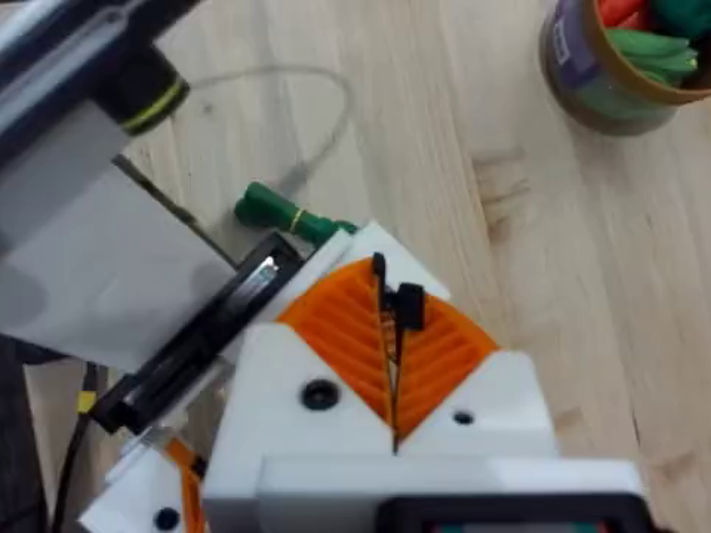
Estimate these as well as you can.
What's the spatial distance between the bucket located at (615, 95) and the dark green vegetable located at (282, 215)?
[a] 26.2 cm [b] 13.7 cm
-> a
Do you think pixel (276, 387) or pixel (418, 82) is closer to the camera?
[a] pixel (276, 387) [b] pixel (418, 82)
-> a
From the camera's point of view, which is nearer: the bucket located at (615, 95) or pixel (141, 299)?
[a] the bucket located at (615, 95) [b] pixel (141, 299)
-> b
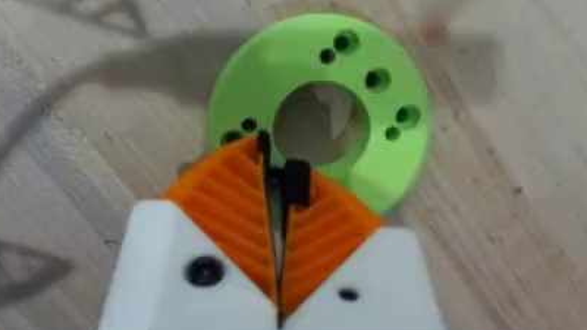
What's the spatial distance between pixel (307, 270) and the small dark screw located at (292, 188)?
[a] 5.8 cm [b] 3.1 cm
-> b
Do you think pixel (523, 311) or the small dark screw located at (292, 188) is closer to the camera?
[a] pixel (523, 311) [b] the small dark screw located at (292, 188)
-> b
From the camera's point of view, which is nearer: pixel (552, 2) or pixel (307, 270)?
[a] pixel (307, 270) [b] pixel (552, 2)
-> a
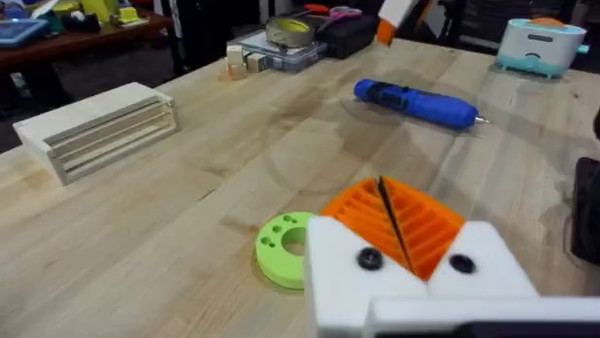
What's the spatial distance between pixel (582, 109) and the disc located at (283, 250)?
[a] 60.8 cm [b] 116.2 cm [c] 31.8 cm [d] 16.6 cm
-> a
Do you think pixel (582, 109) or the disc located at (283, 250) is closer to the camera?
[a] pixel (582, 109) [b] the disc located at (283, 250)
-> b
From the camera's point of view, which is nearer: pixel (132, 14) or pixel (451, 122)?
[a] pixel (451, 122) [b] pixel (132, 14)
-> a
